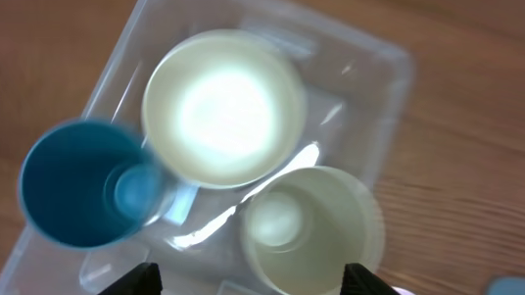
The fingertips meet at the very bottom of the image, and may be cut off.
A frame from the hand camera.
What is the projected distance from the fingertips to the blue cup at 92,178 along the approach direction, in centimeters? Along the gripper's pointing direction, the blue cup at 92,178 lies ahead of the fingertips by 20.6 cm.
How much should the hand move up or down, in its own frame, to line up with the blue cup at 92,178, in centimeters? The up/down offset of the blue cup at 92,178 from the tool axis, in the gripper frame, is 7.0 cm down.
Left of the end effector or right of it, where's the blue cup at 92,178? With respect to the fingers, the blue cup at 92,178 is located on the left.
